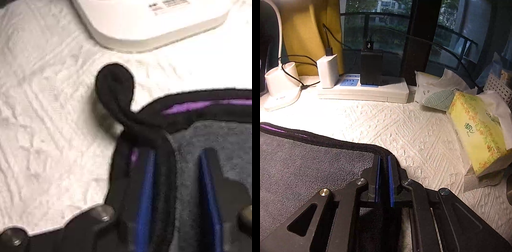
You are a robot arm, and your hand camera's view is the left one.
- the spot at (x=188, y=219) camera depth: 0.11 metres
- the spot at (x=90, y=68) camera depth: 0.17 metres
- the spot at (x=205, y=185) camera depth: 0.10 metres
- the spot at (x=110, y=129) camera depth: 0.14 metres
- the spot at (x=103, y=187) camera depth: 0.13 metres
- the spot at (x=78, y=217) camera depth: 0.08 metres
